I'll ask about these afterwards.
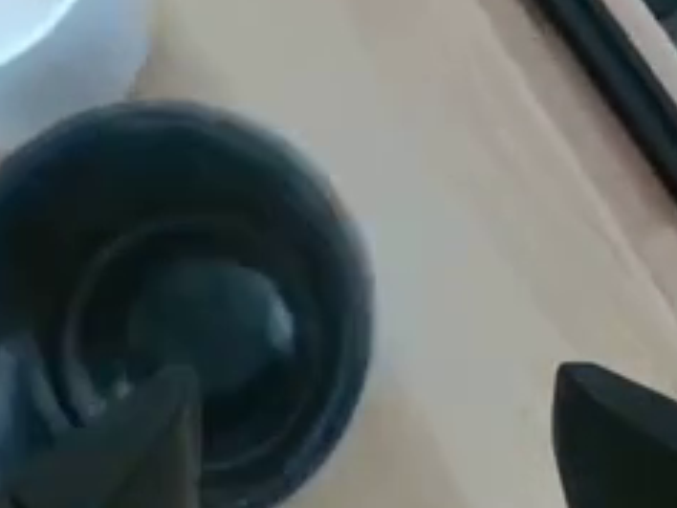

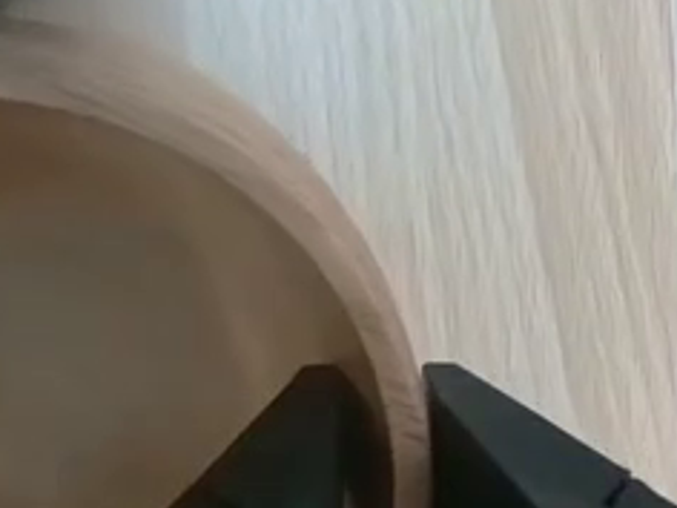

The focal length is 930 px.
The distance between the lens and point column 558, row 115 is 16 centimeters.
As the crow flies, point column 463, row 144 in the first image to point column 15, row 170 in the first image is 15 centimeters.
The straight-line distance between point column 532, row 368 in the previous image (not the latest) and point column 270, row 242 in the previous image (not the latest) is 11 centimeters.
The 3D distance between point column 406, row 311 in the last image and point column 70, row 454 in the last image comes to 6 centimeters.
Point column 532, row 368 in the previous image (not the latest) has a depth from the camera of 30 centimeters.
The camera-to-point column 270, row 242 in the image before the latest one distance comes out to 24 centimeters.
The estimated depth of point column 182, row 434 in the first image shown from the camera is 9 centimeters.
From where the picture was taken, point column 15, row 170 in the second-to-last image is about 21 centimeters away.
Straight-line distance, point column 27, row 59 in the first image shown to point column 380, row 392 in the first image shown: 15 centimeters.
